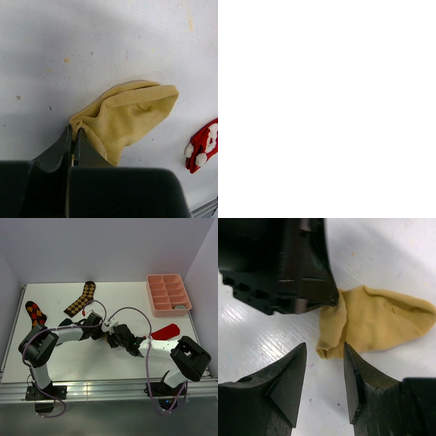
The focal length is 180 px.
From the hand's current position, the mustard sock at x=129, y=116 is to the right.
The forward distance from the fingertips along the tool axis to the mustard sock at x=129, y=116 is 1.7 centimeters.
